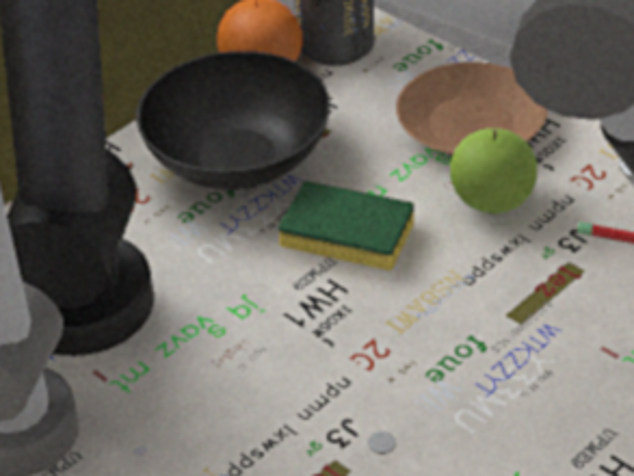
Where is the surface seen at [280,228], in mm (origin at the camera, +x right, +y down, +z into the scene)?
(-32, -9, 1505)

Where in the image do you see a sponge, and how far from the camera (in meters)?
[347, 226], 1.503 meters

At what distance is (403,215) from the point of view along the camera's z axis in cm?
151.0

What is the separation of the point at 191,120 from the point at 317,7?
167mm

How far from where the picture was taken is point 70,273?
137.6 cm

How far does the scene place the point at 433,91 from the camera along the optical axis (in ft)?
5.446

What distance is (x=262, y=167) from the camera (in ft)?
4.973

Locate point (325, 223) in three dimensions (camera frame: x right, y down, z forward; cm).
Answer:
(0.8, -1.2, 150.6)

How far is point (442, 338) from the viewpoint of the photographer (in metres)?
1.432

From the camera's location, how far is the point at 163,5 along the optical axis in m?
1.831

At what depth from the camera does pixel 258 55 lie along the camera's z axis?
164.1 centimetres

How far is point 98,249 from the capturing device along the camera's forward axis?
1.354m
